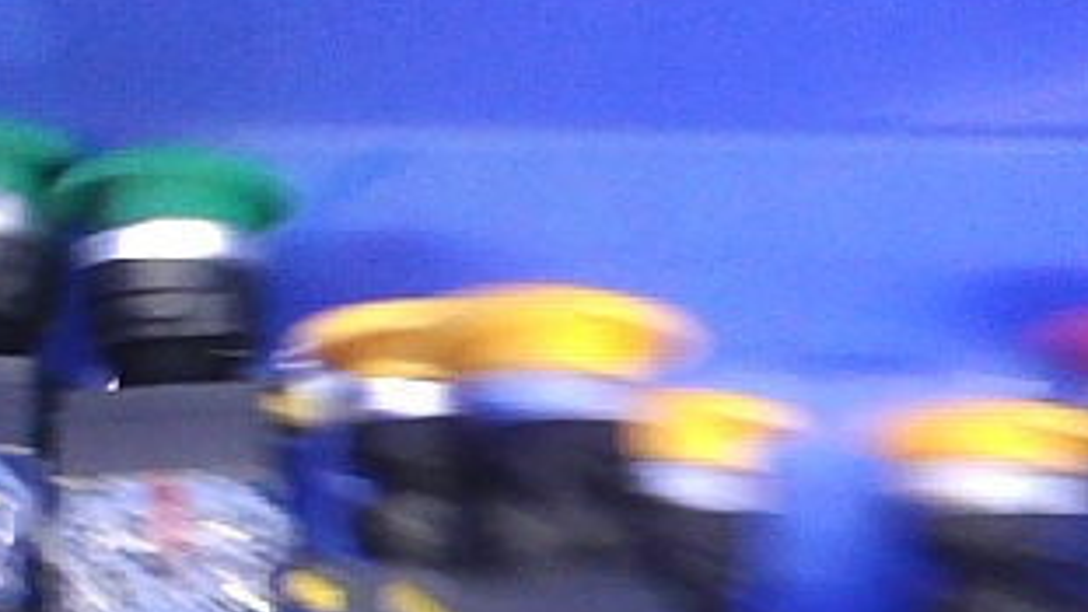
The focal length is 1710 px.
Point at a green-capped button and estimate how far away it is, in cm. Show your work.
Position in the image: (148, 183)
Edge pixels: (57, 185), (285, 190)
Apparent size = √((285 - 57)² + (190 - 185)²) = 228 px
Physical size ≈ 3.4 cm
Distance = focal length · physical size / apparent size = 1710 · 3.4 / 228 = 25.5 cm
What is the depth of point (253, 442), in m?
0.257
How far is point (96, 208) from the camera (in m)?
0.267
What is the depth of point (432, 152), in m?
0.302
